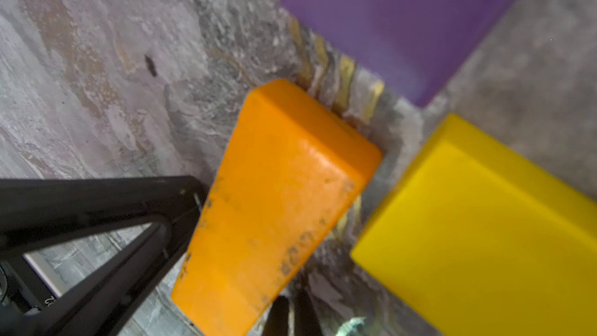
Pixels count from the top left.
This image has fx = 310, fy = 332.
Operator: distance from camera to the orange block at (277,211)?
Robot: Roughly 6.7 centimeters from the viewpoint.
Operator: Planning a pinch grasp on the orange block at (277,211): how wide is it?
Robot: That'd be about 2.8 centimeters.
